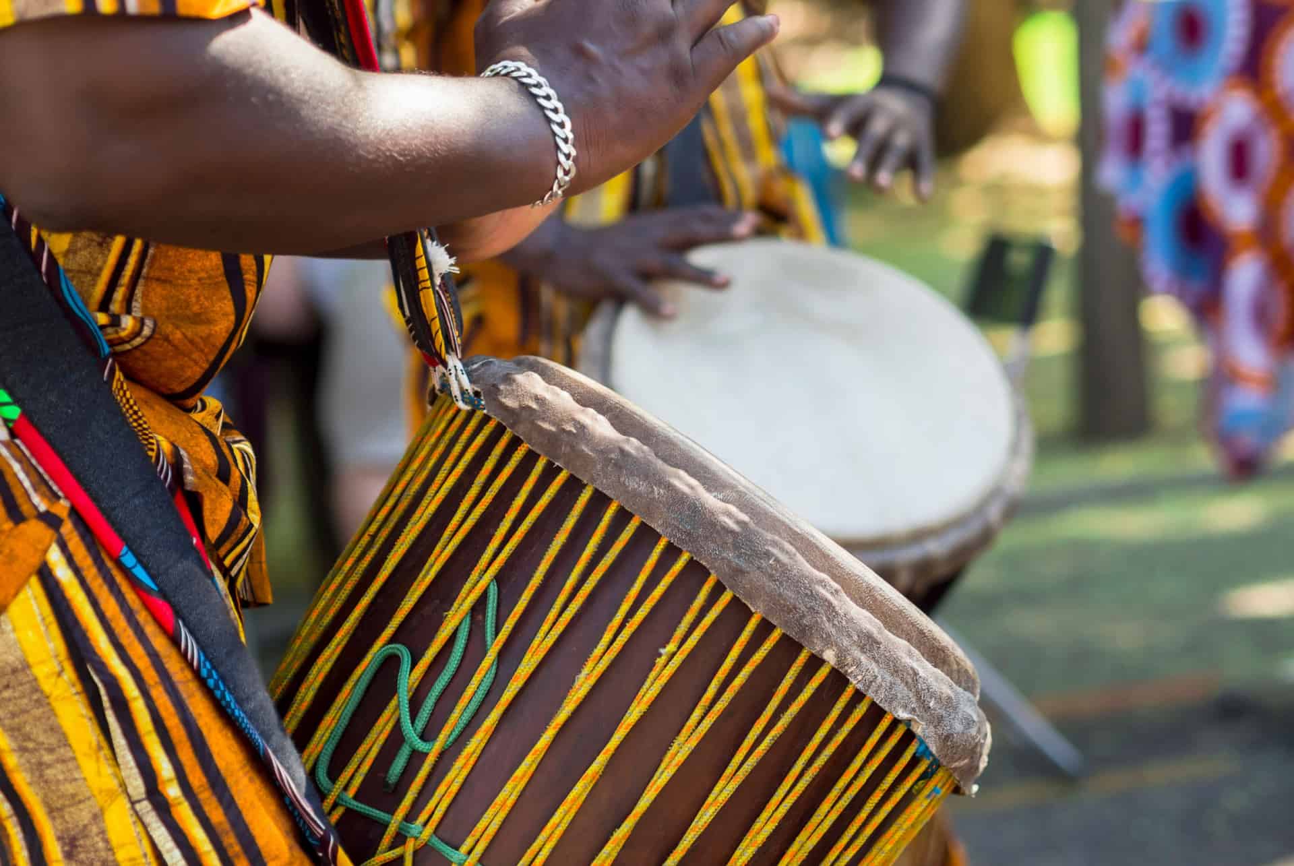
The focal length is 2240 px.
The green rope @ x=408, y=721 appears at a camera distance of 118 cm.
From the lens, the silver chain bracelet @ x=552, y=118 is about 105 cm away.
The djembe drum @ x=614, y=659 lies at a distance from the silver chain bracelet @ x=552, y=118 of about 29 cm.
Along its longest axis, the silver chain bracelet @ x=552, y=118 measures 6 cm.
